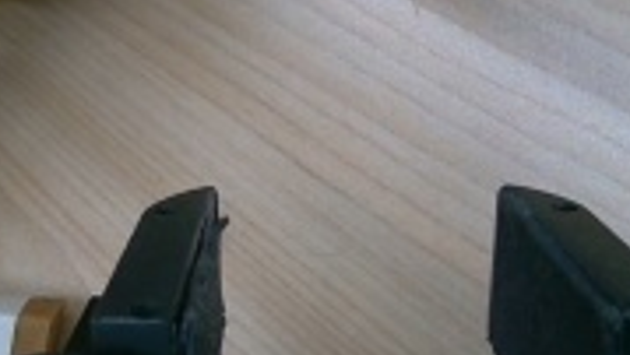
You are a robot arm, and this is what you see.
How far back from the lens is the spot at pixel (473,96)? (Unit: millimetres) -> ~167 millimetres
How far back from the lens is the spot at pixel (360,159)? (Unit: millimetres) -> ~165 millimetres
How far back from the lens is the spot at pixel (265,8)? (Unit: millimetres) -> ~172 millimetres
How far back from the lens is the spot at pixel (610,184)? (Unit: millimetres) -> ~162 millimetres
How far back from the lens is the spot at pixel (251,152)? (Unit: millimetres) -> ~166 millimetres
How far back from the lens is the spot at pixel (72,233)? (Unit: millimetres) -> ~163 millimetres
